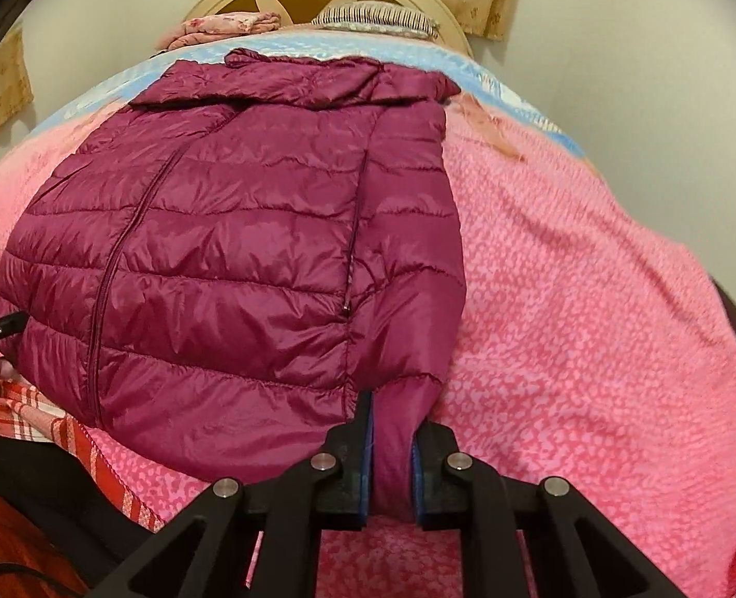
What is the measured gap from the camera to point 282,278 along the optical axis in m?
0.152

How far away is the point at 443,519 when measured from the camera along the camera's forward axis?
0.057 m

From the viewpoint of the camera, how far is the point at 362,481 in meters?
0.068

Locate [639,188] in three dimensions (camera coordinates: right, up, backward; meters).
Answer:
(1.174, 0.509, -0.942)

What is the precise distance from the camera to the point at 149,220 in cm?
16.4

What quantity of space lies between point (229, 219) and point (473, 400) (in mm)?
159

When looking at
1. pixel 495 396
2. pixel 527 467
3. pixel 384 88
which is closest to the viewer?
pixel 527 467

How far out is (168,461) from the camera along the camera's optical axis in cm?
12.3

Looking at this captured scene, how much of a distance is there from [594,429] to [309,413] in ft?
0.424

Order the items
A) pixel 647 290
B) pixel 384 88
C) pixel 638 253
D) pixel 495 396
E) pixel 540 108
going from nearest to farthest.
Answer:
pixel 495 396 < pixel 647 290 < pixel 638 253 < pixel 384 88 < pixel 540 108

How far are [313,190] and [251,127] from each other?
110mm

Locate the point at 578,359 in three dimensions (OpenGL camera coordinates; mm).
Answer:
(101, -28, -126)

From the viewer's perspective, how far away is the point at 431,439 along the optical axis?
0.083 m

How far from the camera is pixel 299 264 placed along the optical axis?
0.155 metres

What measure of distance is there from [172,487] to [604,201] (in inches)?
16.65

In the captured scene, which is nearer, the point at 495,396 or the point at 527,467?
the point at 527,467

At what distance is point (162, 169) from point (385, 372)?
0.217 meters

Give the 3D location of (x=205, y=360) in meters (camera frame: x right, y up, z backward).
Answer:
(-0.082, -0.029, -0.143)

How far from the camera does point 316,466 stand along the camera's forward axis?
0.070m

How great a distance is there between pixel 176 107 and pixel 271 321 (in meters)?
0.323

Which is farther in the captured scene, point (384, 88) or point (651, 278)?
point (384, 88)

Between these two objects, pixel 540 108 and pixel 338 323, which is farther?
pixel 540 108

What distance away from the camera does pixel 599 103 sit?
44.61 inches
